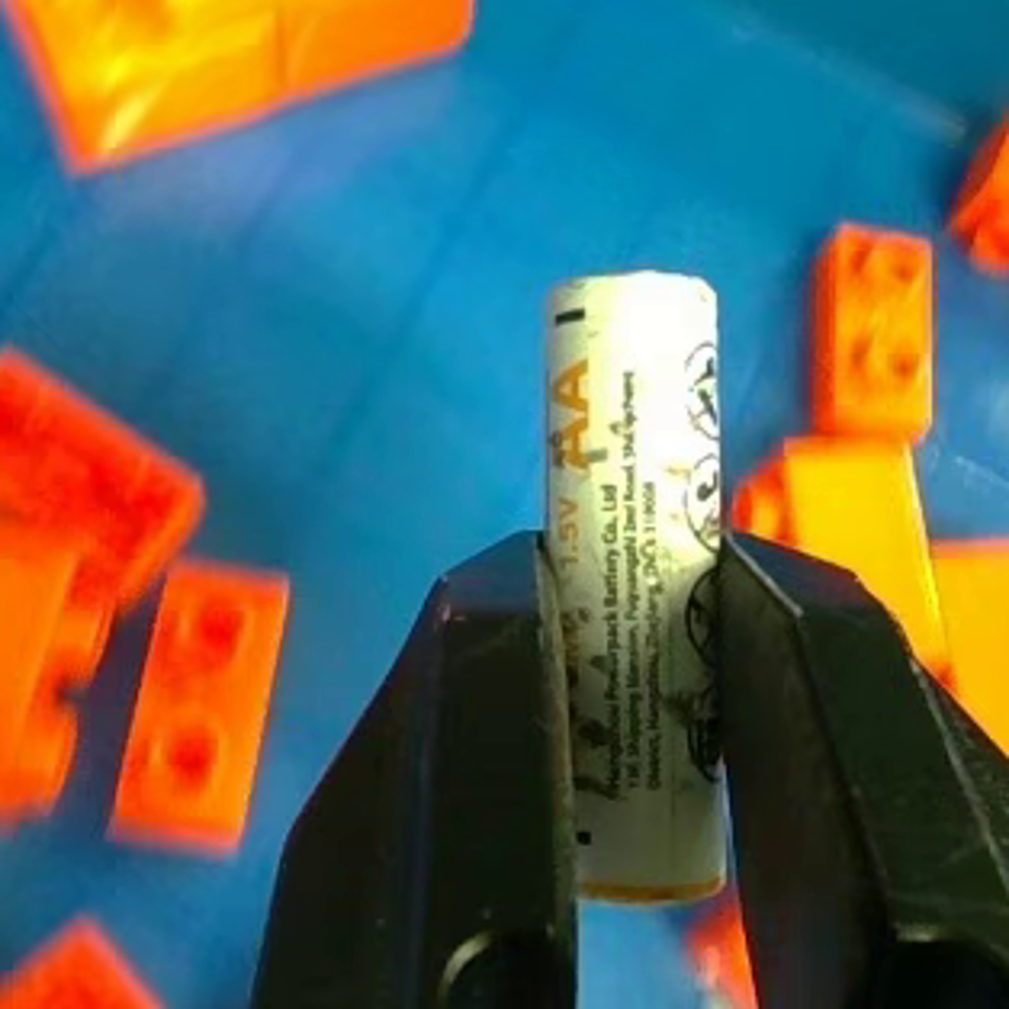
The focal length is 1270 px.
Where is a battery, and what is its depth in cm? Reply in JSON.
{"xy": [631, 541], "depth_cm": 9.7}
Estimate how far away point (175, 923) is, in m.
0.147
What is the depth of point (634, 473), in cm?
9.8
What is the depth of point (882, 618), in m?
0.083
